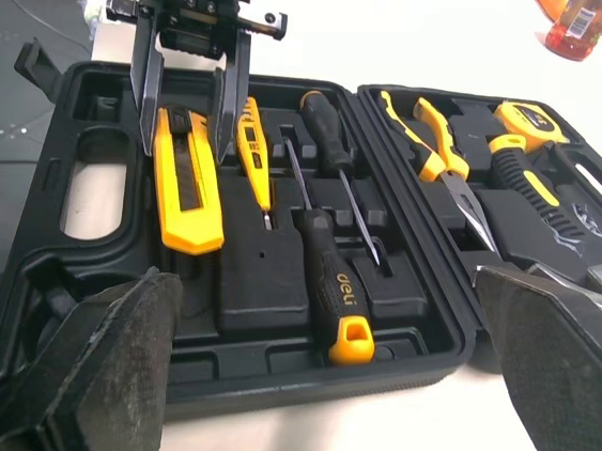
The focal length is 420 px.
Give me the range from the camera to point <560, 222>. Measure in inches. 9.7 inches
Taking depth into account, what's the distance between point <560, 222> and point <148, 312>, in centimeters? 25.2 centimeters
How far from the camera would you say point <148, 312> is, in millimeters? 77 millimeters
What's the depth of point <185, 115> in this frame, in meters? 0.227 meters
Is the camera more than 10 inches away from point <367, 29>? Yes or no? yes
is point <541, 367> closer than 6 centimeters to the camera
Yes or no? no
